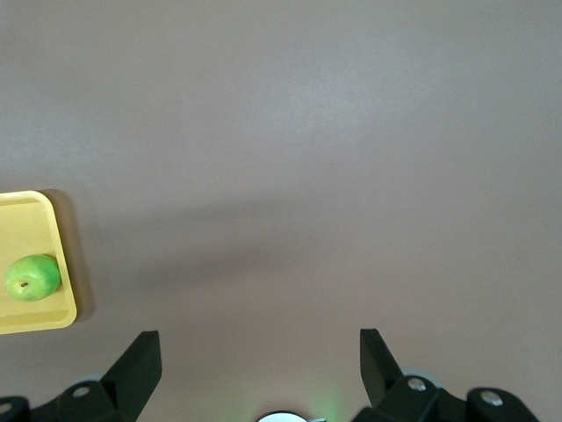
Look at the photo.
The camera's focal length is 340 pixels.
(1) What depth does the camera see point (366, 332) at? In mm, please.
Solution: Around 151 millimeters.
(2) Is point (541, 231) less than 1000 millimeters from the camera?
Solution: Yes.
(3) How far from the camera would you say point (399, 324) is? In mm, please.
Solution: The camera is 669 millimeters from point (399, 324).
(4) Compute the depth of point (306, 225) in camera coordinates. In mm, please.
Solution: 631 millimeters.
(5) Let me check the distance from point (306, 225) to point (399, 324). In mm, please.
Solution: roughly 275 millimeters
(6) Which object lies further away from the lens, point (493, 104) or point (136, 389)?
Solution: Point (493, 104).
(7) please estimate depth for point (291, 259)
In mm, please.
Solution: 645 millimeters from the camera.
